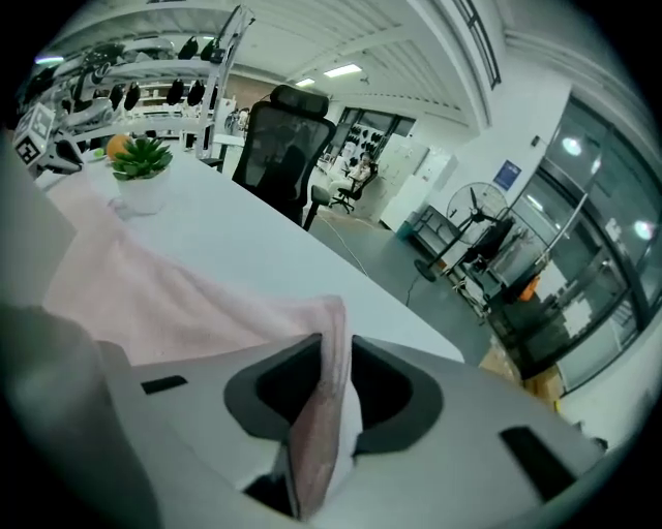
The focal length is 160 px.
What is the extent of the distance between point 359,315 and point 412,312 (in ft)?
0.28

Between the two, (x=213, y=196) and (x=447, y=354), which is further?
(x=213, y=196)

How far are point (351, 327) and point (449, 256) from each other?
290.3 centimetres

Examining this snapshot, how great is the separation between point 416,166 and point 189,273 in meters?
3.14

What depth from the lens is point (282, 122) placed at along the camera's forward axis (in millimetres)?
707

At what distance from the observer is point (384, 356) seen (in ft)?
0.24

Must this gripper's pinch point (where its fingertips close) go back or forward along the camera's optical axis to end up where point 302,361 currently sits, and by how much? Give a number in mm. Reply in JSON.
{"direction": "back", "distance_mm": 29}

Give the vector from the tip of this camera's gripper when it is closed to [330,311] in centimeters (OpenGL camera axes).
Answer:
(0.6, 1.2, -1.8)

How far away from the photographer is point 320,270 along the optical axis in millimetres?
174

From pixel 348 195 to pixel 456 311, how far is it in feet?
8.76

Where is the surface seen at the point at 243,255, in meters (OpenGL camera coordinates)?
(-0.089, 0.006, -0.145)

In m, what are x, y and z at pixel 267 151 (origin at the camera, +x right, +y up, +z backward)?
(-0.384, 0.655, -0.780)

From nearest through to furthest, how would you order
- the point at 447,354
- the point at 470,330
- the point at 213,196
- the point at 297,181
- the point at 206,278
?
the point at 206,278 → the point at 447,354 → the point at 213,196 → the point at 297,181 → the point at 470,330

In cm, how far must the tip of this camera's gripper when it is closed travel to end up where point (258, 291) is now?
6.5

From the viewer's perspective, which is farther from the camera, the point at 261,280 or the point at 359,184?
the point at 359,184

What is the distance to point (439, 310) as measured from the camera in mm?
1535

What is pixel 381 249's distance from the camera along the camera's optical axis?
6.580 ft

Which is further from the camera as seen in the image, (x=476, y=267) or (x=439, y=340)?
(x=476, y=267)

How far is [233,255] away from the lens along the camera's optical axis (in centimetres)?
13.9

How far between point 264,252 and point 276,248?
1.7cm

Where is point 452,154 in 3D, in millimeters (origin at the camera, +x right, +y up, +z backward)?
(1903, 1695, -1819)

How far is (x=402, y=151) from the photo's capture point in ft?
7.89

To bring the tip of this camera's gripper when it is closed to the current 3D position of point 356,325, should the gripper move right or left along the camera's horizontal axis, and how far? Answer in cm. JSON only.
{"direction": "right", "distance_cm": 3.0}

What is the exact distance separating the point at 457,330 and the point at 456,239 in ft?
3.69

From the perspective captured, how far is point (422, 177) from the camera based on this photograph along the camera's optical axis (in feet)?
7.39

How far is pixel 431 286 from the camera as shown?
1841mm

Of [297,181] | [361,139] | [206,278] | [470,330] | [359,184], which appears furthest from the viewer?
[361,139]
